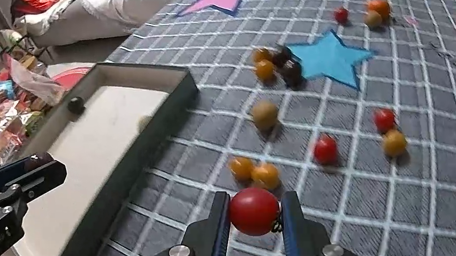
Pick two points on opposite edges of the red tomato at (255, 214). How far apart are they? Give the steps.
True span ≈ 2.2 cm
Edges: (254, 186), (256, 236)
Span in the image = √((256 − 254)² + (236 − 186)²) = 50 px
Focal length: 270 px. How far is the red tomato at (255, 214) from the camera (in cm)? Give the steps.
Depth = focal length × true span ÷ span in the image = 270 × 2.2 ÷ 50 = 11.9 cm
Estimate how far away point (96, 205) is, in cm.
21.4
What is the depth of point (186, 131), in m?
0.291
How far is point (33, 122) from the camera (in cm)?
56.4
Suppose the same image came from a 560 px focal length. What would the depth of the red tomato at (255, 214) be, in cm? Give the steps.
Depth = focal length × true span ÷ span in the image = 560 × 2.2 ÷ 50 = 24.6 cm
